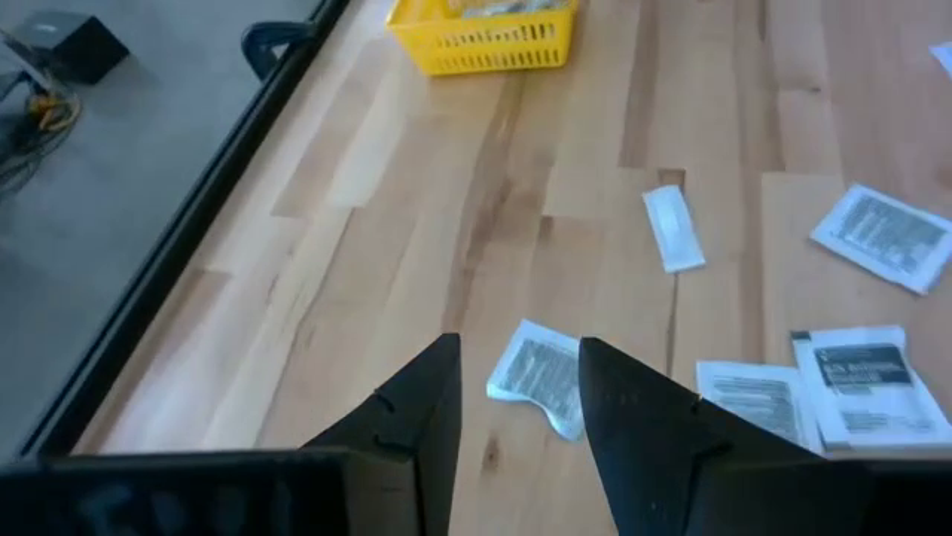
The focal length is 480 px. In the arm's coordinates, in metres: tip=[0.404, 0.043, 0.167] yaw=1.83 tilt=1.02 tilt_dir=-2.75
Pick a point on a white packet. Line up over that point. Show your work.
White packet: pixel (533, 377)
Spot straight below the gripper: (570, 503)
Offset right in the image ≈ -0.013 m
Offset up in the image ≈ 0.063 m
Image right, in the arm's axes = (cos(yaw), sin(yaw)) = (cos(1.83), sin(1.83)) = (-0.256, 0.967)
Image up, in the arm's axes = (-sin(yaw), cos(yaw)) = (-0.967, -0.256)
Move = offset right × image right + offset up × image up = -0.013 × (-0.256, 0.967) + 0.063 × (-0.967, -0.256) = (-0.058, -0.029) m
Goal = tip + move = (0.404, 0.043) + (-0.058, -0.029) = (0.346, 0.014) m
Distance to move = √((-0.058)² + (-0.029)²) = 0.065 m
Lined up already (within 0.02 m)? 0.065 ≥ 0.02, so no
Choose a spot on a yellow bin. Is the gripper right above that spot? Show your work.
Yellow bin: pixel (454, 45)
Spot straight below the gripper: (570, 503)
Offset right in the image ≈ -0.052 m
Offset up in the image ≈ 0.328 m
Image right, in the arm's axes = (cos(yaw), sin(yaw)) = (cos(1.83), sin(1.83)) = (-0.256, 0.967)
Image up, in the arm's axes = (-sin(yaw), cos(yaw)) = (-0.967, -0.256)
Move = offset right × image right + offset up × image up = -0.052 × (-0.256, 0.967) + 0.328 × (-0.967, -0.256) = (-0.304, -0.134) m
Goal = tip + move = (0.404, 0.043) + (-0.304, -0.134) = (0.100, -0.091) m
Distance to move = √((-0.304)² + (-0.134)²) = 0.332 m
Lined up (within 0.02 m)? 0.332 ≥ 0.02, so no
